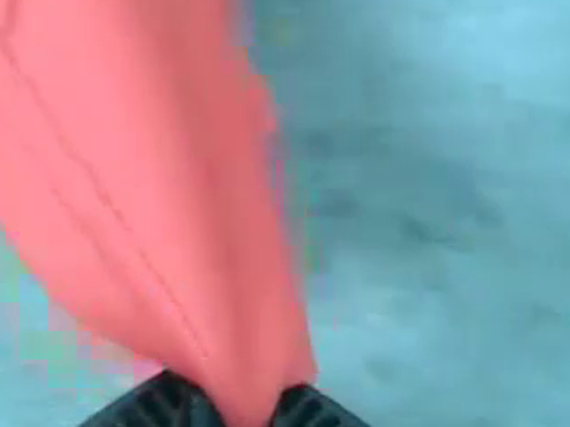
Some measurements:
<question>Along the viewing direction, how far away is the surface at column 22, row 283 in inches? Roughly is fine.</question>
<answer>Roughly 10 in</answer>
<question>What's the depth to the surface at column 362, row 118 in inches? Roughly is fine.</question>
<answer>Roughly 11 in</answer>
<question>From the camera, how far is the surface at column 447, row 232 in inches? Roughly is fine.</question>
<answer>Roughly 11 in</answer>
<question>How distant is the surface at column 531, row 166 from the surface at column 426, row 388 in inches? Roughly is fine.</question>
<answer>Roughly 3 in</answer>
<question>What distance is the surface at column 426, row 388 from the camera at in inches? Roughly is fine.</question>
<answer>Roughly 11 in</answer>
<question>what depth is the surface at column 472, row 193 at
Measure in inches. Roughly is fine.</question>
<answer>Roughly 11 in</answer>
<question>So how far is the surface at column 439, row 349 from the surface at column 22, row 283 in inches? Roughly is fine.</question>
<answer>Roughly 6 in</answer>
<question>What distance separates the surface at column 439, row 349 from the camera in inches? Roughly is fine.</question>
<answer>Roughly 11 in</answer>
